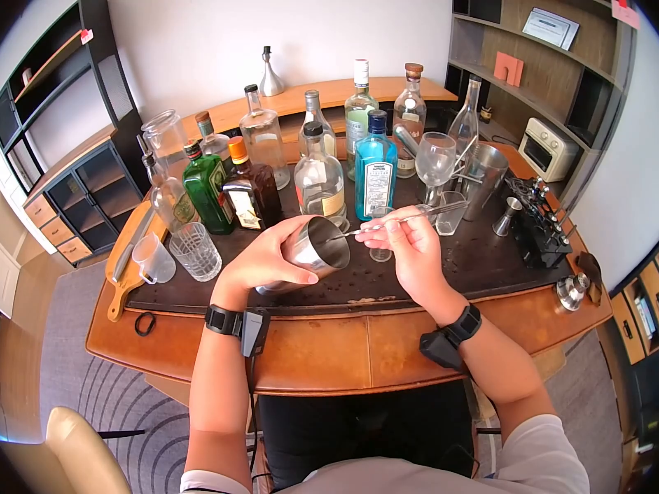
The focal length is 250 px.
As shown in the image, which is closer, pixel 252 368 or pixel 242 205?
pixel 252 368

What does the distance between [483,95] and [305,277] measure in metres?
1.921

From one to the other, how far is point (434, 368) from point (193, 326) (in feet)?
1.413

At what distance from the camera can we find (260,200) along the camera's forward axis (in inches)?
18.78

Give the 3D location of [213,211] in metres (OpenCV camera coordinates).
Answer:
(-0.243, -0.075, 0.490)

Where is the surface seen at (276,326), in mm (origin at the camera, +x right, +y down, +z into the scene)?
(-89, 133, 407)

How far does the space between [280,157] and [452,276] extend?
1.523 ft

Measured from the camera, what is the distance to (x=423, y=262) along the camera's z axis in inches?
11.39

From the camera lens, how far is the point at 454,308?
0.965 ft

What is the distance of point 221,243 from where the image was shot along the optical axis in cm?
54.5

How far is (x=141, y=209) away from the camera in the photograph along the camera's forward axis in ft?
1.915

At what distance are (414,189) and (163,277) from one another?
0.627 m

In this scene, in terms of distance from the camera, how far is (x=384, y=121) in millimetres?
386

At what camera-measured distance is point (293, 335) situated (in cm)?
39.6

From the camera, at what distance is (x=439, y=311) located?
0.304 meters

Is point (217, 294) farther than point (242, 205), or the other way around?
point (242, 205)

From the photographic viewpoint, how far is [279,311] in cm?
42.6

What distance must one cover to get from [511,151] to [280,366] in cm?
98.3

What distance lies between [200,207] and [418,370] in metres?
0.506

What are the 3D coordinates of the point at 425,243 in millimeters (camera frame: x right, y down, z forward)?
(115, -5, 289)
